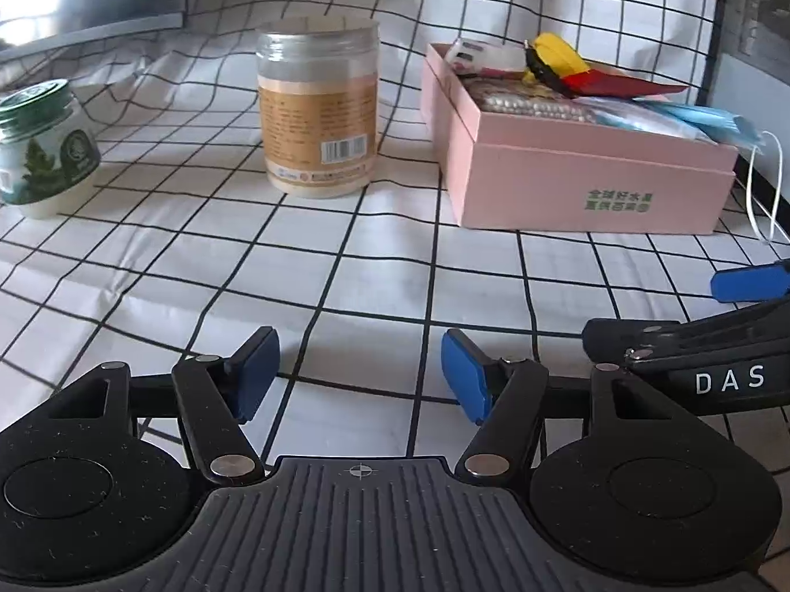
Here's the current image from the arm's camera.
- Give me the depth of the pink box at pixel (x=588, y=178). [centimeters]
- approximately 22.5 centimeters
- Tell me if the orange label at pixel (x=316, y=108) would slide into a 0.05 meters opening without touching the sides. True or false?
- false
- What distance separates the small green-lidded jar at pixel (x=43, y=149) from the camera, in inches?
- approximately 8.7 inches
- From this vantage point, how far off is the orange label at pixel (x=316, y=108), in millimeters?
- approximately 237 millimeters
